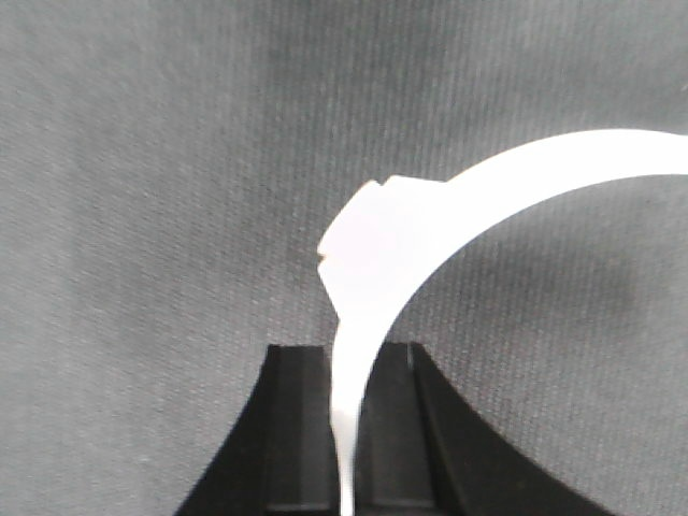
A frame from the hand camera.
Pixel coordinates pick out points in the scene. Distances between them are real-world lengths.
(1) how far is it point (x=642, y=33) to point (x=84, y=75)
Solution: approx. 15.0 cm
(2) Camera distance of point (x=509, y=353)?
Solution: approx. 15.6 cm
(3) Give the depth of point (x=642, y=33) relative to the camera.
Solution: approx. 14.2 cm
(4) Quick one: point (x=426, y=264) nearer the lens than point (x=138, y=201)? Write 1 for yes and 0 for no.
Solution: 1
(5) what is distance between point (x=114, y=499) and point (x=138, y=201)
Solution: approx. 9.1 cm
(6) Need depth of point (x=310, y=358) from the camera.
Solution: approx. 10.7 cm
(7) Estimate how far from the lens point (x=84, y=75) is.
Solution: approx. 14.7 cm
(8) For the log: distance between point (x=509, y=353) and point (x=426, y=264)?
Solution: approx. 6.8 cm
